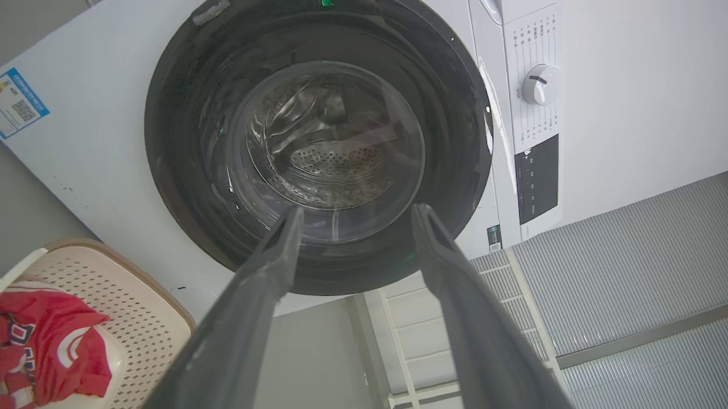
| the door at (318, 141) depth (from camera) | 472 mm. |
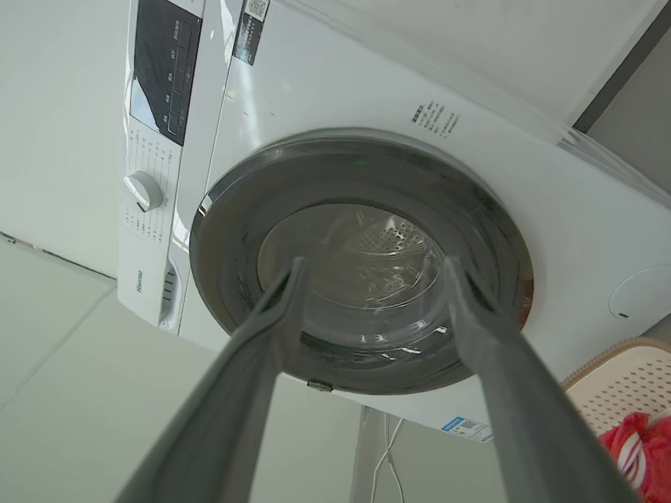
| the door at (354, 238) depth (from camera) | 547 mm. |
